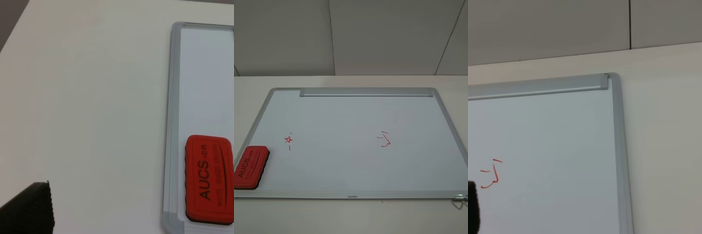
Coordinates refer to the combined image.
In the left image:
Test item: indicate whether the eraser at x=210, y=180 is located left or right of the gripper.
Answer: From what I can see, right.
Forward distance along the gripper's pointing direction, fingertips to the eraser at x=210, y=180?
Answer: Roughly 17.1 cm ahead of the tips.
